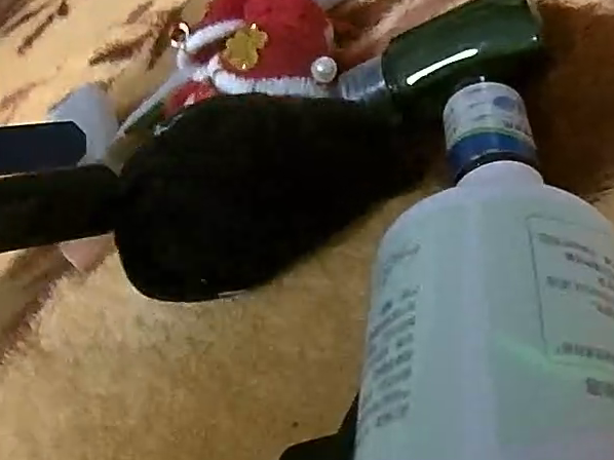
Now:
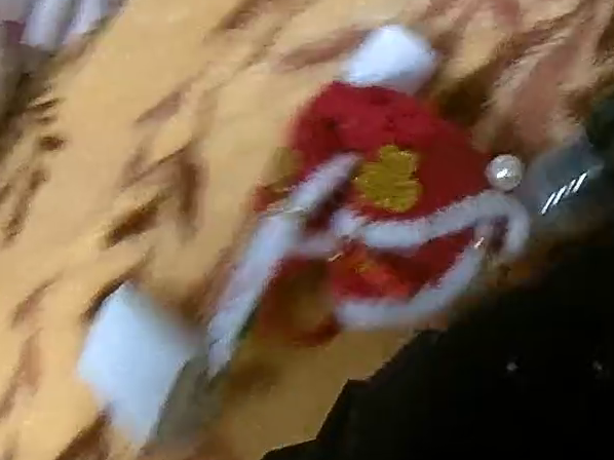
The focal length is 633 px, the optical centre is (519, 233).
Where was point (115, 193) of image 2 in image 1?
[114, 28]
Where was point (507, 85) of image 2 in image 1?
[403, 7]
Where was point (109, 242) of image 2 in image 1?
[95, 62]
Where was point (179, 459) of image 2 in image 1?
hidden
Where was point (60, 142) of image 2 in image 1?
out of view
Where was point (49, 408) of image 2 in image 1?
out of view
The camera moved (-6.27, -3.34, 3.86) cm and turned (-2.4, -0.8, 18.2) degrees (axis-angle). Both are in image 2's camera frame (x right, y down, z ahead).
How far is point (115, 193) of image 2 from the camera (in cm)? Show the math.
Match in image 1: (114, 28)
Lens distortion: too large to triangulate
Depth ≈ 26.2 cm
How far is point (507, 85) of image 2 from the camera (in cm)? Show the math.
Match in image 1: (403, 7)
Lens distortion: too large to triangulate
Depth ≈ 18.3 cm
